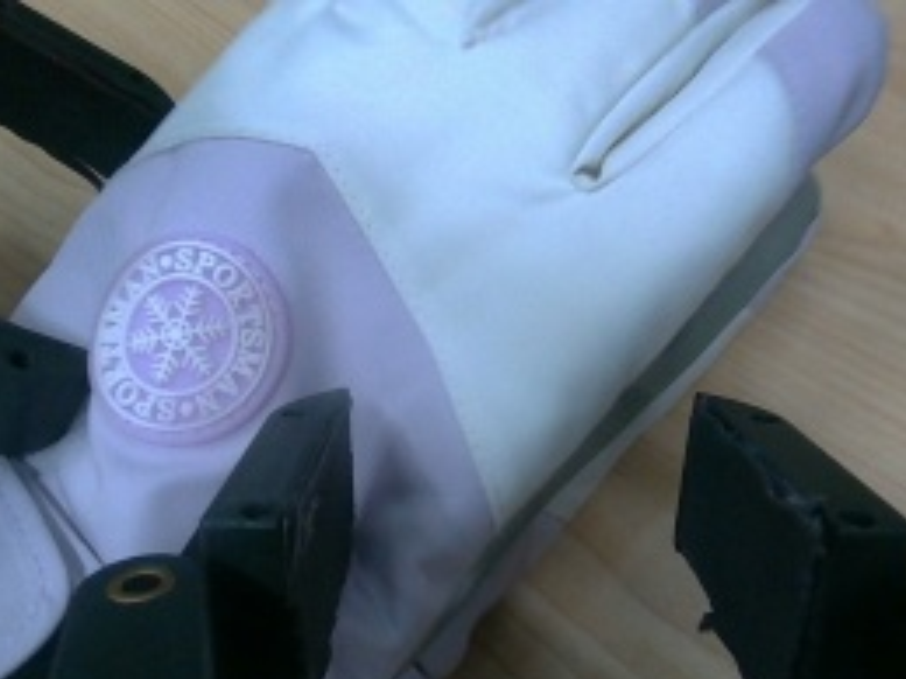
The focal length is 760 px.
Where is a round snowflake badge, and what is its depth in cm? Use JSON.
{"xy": [190, 341], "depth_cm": 9.9}
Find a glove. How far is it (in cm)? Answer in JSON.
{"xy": [456, 215], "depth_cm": 10.6}
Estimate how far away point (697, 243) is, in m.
0.107
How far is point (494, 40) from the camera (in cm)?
11.0
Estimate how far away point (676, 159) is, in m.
0.107
